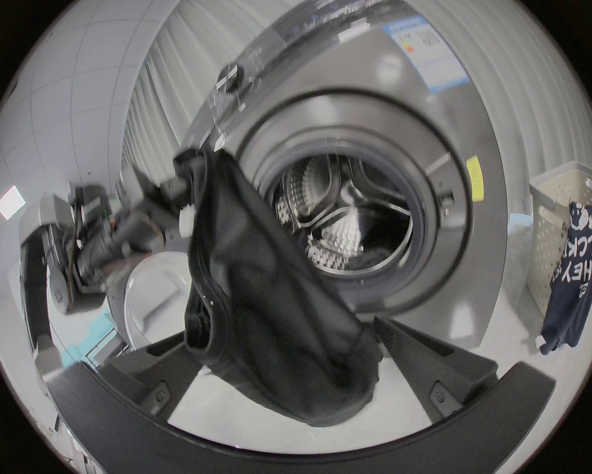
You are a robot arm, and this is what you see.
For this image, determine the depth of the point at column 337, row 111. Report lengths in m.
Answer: 0.179 m
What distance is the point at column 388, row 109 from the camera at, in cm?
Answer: 14.9 cm
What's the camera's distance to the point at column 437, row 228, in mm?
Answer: 186 mm
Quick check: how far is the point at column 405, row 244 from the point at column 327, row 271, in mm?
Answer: 204 mm
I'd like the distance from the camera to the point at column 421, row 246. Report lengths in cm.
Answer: 20.5 cm
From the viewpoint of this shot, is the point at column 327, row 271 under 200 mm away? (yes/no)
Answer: no
